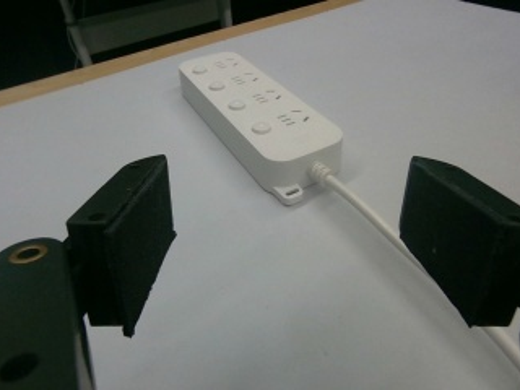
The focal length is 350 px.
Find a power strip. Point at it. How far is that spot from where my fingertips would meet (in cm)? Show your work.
Where the fingertips would meet: pixel (293, 201), depth ≈ 11.2 cm
Power strip: pixel (280, 137), depth ≈ 26.3 cm
Ahead = object depth − fingertip depth = 26.3 − 11.2 = 15.1 cm
Right of the fingertips ≈ 0.4 cm
Down from the fingertips ≈ -4.5 cm
Distance = √(ahead² + right² + down²) = √(15.1² + 0.4² + (-4.5)²) = 15.8 cm
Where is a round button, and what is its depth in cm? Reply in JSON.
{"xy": [260, 127], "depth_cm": 27.0}
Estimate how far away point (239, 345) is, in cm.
18.1
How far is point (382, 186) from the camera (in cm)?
26.5
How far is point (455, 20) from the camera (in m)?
0.527
